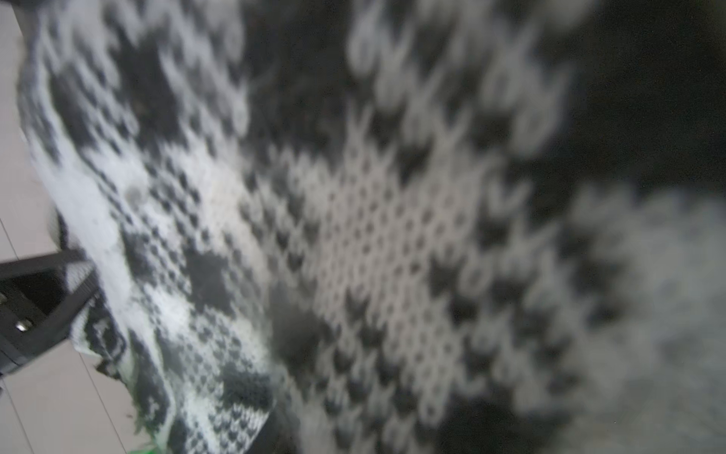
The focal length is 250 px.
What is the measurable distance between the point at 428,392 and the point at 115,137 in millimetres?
91

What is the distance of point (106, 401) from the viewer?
2.163 ft

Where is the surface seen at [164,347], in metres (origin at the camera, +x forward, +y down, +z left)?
(0.104, 0.044, 0.079)

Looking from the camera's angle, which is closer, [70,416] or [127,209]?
[127,209]

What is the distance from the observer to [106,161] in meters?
0.073

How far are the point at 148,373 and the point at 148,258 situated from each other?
0.086 metres

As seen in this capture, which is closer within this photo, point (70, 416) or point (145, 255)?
point (145, 255)

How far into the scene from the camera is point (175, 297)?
84mm

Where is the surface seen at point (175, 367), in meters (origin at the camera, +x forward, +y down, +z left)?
(0.105, 0.052, 0.075)

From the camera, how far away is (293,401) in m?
0.064

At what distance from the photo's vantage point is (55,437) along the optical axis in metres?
0.589

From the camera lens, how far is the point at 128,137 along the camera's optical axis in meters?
0.062

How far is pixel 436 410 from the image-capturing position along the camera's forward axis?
4.6cm

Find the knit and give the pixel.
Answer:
[373,235]

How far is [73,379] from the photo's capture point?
647 millimetres

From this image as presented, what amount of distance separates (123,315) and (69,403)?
0.851 metres
